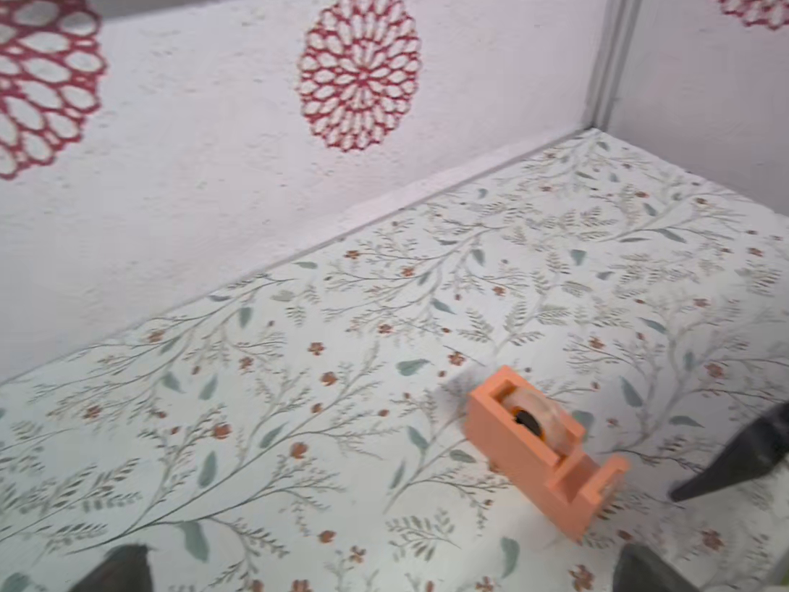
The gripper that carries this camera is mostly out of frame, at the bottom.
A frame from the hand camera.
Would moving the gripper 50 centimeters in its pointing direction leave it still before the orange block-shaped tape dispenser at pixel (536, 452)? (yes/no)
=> no
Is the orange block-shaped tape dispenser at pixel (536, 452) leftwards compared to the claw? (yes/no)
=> no
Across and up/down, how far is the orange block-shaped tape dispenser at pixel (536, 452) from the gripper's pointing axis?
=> right: 10.2 centimeters; down: 16.2 centimeters
